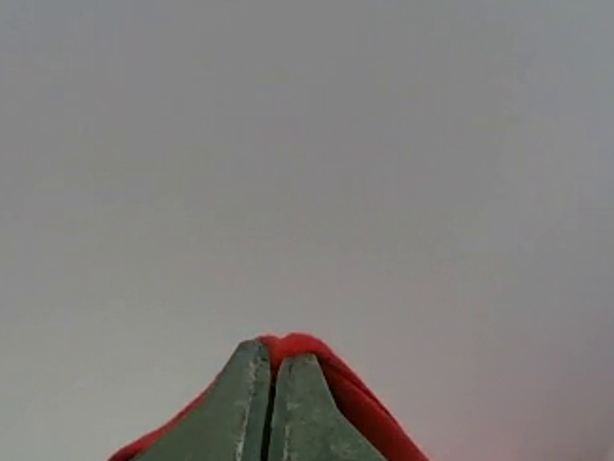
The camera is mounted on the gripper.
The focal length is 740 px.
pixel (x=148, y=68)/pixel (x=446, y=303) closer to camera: pixel (x=148, y=68)
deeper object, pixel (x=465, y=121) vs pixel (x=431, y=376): pixel (x=431, y=376)
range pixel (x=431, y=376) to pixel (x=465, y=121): 357 millimeters
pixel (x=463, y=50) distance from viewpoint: 795 millimeters
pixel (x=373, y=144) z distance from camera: 815 millimeters
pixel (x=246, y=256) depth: 834 millimeters
